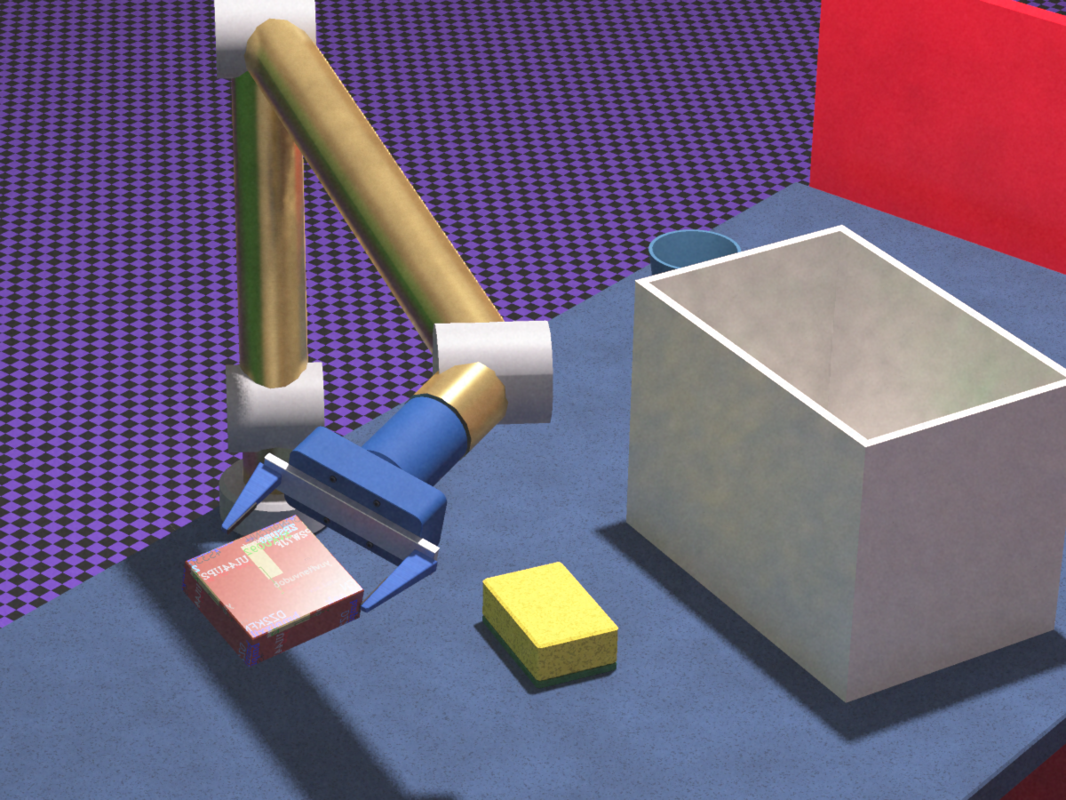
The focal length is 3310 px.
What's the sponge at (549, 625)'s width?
0.08 m.
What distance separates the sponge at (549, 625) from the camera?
2.48 m.
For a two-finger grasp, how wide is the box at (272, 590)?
0.09 m.
